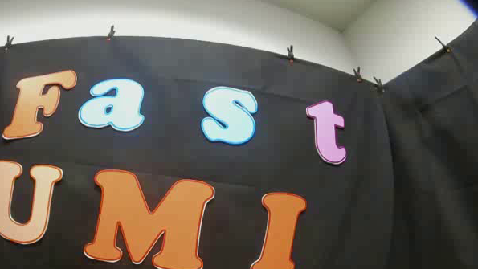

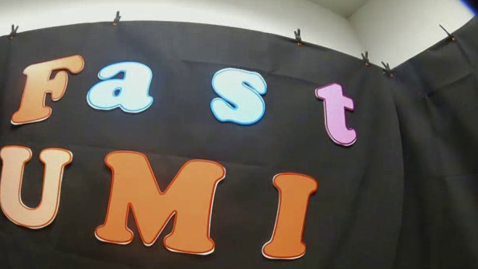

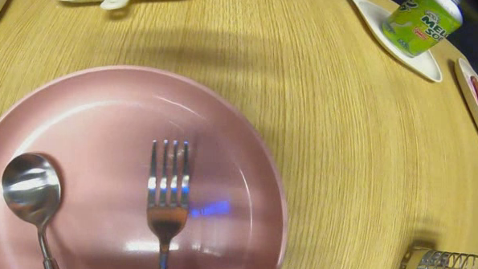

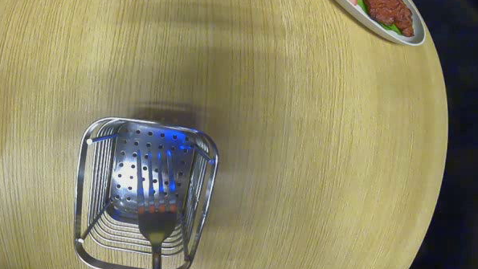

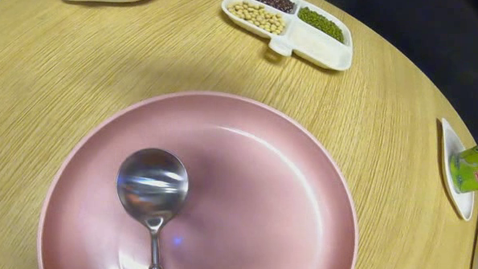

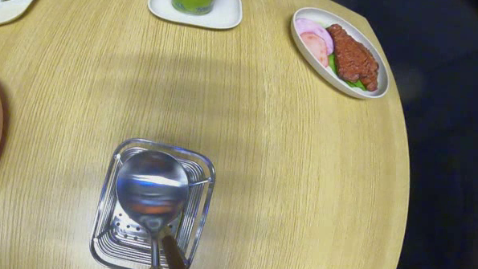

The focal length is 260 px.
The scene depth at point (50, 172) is 0.23 m.
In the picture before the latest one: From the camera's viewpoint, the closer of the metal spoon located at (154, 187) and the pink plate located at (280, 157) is the metal spoon.
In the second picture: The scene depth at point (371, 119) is 1.01 m.
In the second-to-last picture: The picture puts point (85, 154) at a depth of 0.13 m.
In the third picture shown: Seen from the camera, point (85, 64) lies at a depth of 0.18 m.
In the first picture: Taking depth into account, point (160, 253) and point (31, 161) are 0.56 m apart.
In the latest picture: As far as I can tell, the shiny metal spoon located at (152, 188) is 0.14 m from the camera.
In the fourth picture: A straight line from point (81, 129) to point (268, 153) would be 0.17 m long.
